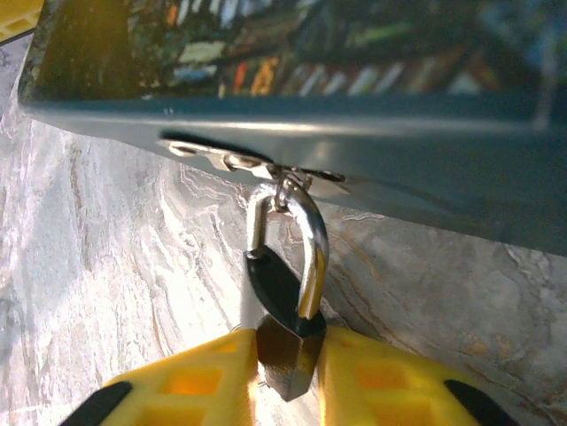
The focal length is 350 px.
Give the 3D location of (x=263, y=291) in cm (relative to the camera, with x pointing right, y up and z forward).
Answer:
(-0.5, -2.0, 8.7)

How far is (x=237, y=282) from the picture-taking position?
133 mm

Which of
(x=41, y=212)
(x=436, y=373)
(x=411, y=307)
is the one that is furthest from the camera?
(x=41, y=212)

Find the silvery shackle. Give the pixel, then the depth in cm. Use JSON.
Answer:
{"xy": [312, 240], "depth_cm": 7.4}

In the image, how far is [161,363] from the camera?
72 mm

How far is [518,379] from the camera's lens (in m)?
0.07

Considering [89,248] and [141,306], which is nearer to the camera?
[141,306]

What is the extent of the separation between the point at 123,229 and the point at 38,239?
0.470 feet

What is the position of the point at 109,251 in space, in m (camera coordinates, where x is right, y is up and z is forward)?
(-0.103, -0.023, 0.202)

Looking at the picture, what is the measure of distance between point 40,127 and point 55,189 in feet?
0.36

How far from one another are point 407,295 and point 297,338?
0.03m

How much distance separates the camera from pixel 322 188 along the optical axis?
8.9 cm

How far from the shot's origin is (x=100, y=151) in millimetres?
240

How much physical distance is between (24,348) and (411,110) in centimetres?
32.2

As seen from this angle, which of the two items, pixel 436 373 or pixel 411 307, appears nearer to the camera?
pixel 436 373

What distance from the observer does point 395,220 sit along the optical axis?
0.324 ft

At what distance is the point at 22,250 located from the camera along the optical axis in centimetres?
30.6

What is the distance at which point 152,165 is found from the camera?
0.628 feet
